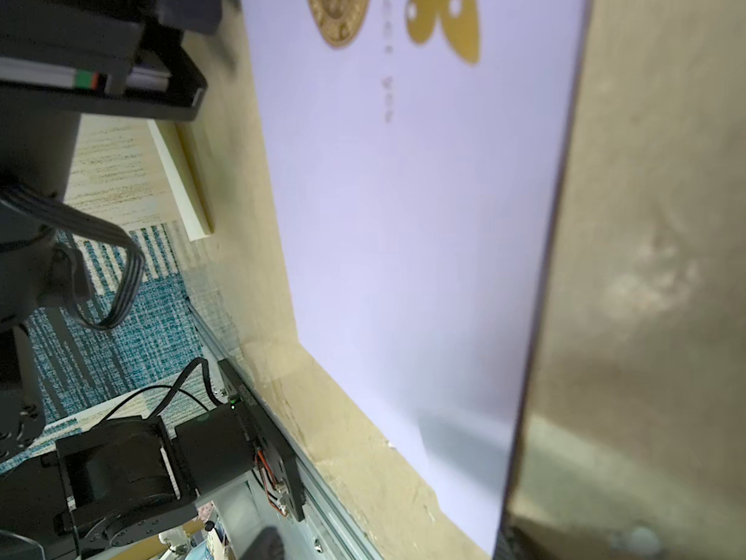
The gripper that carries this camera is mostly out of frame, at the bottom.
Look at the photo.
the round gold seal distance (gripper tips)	11.3 cm
